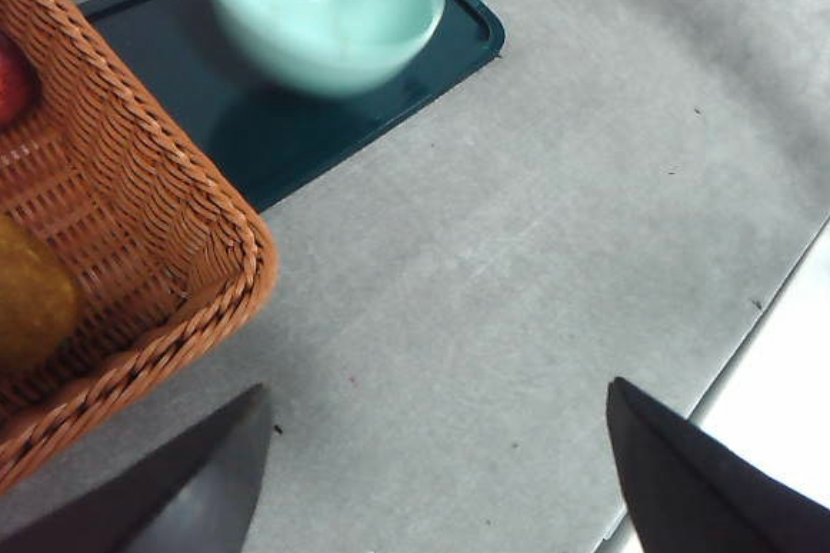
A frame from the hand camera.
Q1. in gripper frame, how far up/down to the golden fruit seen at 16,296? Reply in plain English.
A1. The gripper should go 3.7 cm down.

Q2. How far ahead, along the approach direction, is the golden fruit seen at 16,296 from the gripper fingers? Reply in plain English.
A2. Looks like 12.6 cm.

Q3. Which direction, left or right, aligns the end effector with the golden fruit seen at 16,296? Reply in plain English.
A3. I'm going with left.

